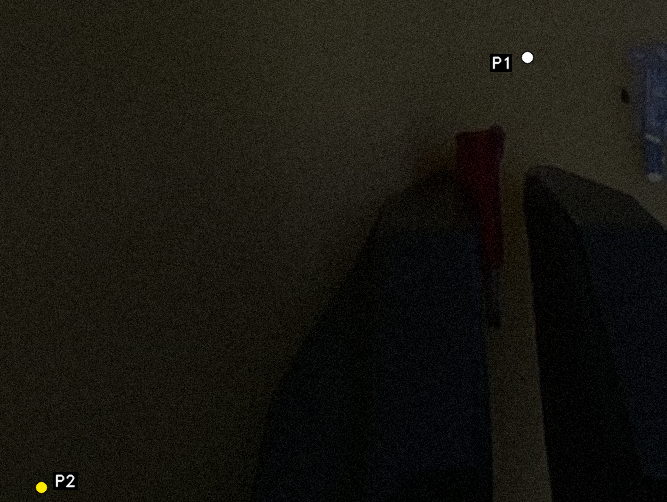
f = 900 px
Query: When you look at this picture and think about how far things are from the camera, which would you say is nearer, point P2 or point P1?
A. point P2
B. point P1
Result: A.
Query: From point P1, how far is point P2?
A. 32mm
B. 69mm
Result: B.
